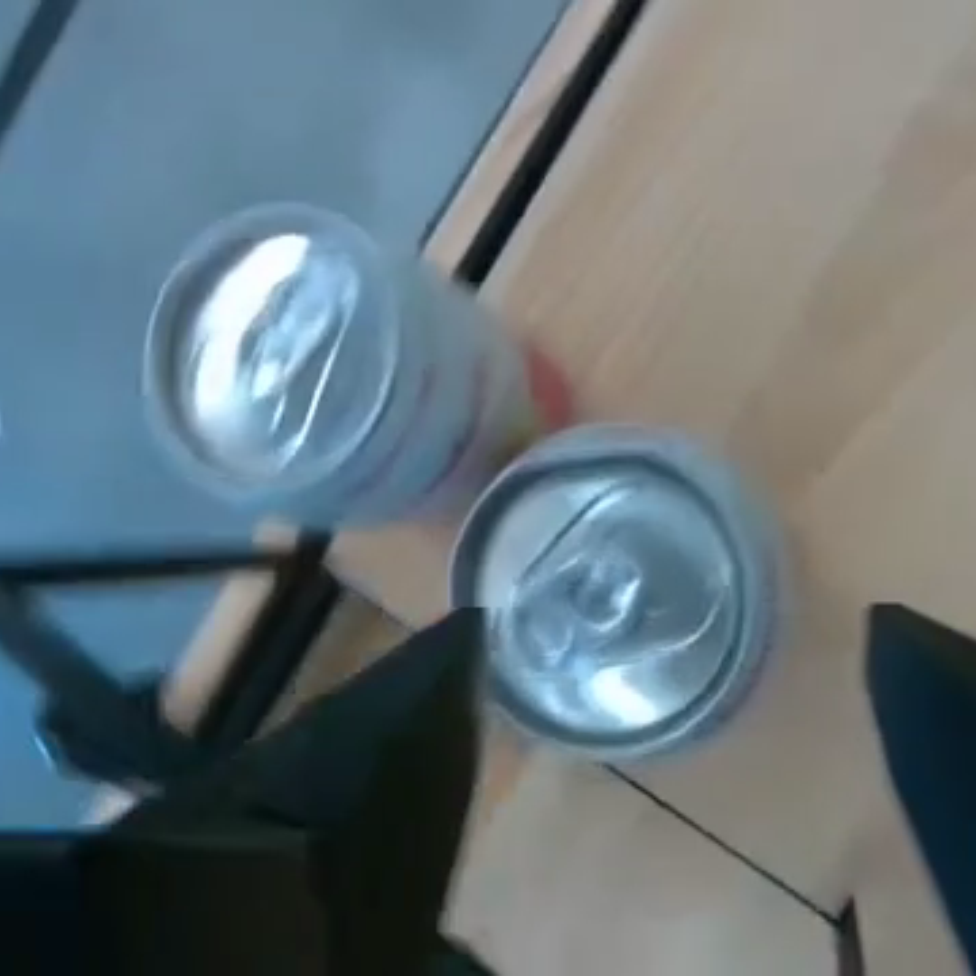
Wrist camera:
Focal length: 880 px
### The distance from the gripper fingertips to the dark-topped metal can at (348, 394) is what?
8.4 cm.

